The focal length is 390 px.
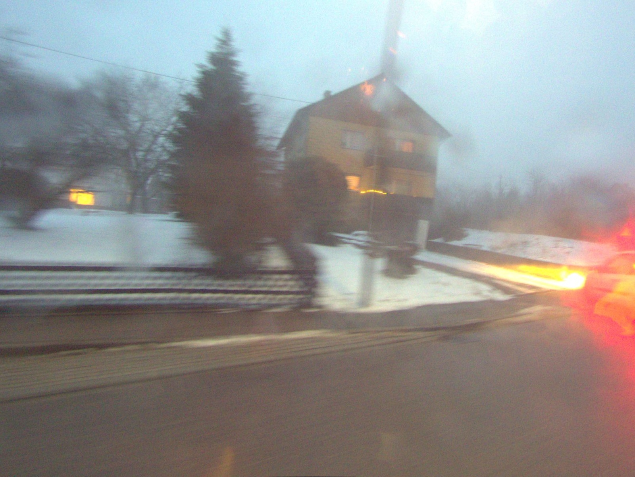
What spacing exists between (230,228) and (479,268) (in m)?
10.1

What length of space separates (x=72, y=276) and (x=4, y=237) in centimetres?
417

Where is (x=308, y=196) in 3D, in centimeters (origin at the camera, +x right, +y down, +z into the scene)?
(-32, -142, 1389)

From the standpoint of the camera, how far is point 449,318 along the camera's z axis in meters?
7.07

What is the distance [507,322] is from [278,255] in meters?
5.49

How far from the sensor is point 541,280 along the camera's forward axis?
1298 centimetres

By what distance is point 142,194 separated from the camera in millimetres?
34941

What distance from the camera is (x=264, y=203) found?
7.91 meters

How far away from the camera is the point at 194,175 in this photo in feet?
27.0

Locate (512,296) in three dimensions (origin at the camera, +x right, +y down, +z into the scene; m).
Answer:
(5.06, 1.44, 10.19)

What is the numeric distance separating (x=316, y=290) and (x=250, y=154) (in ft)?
10.2

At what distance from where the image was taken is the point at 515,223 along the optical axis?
959 inches

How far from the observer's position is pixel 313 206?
546 inches

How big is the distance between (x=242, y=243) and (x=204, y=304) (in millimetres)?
1955

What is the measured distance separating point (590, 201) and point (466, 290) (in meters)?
14.8

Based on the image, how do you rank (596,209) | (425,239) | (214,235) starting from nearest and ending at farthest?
(214,235), (596,209), (425,239)

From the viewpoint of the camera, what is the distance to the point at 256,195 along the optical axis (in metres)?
7.94

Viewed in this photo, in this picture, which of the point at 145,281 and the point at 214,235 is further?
the point at 214,235

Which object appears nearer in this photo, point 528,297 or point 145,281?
point 145,281

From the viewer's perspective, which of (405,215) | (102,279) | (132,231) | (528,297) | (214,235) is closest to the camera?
(102,279)

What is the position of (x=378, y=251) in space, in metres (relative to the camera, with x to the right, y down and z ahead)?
(2.00, 0.39, 12.78)

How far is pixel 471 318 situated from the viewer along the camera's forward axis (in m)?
7.21

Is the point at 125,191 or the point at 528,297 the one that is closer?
the point at 528,297
